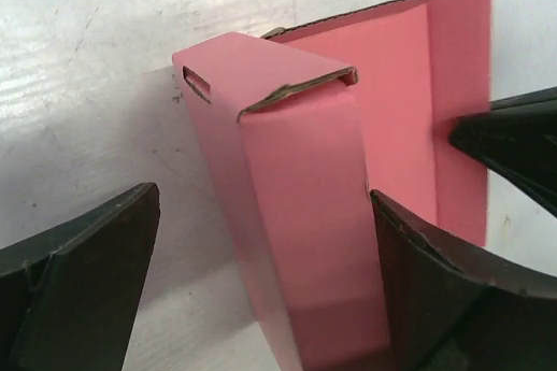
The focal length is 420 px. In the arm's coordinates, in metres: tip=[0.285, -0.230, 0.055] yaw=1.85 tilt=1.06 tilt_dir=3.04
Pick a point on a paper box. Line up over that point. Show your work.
Paper box: at (273, 110)
Spot straight below the gripper: (258, 196)
Error right in the picture: about -0.026 m (measured parallel to the ground, though from here the point appears right of the landing spot)
Error up in the picture: about 0.023 m
Picture right, in the arm's axes = (cos(yaw), sin(yaw)) = (cos(1.85), sin(1.85)) = (-0.276, 0.961)
Picture up, in the arm's axes = (-sin(yaw), cos(yaw)) = (-0.961, -0.276)
Move = error right * picture right + error up * picture up = -0.026 * (-0.276, 0.961) + 0.023 * (-0.961, -0.276) = (-0.015, -0.031) m
New position = tip + move = (0.285, -0.230) + (-0.015, -0.031) = (0.270, -0.261) m
Length of the move = sqrt((-0.015)^2 + (-0.031)^2) = 0.034 m
Lined up to begin with (within 0.02 m)? 0.034 >= 0.02, so no
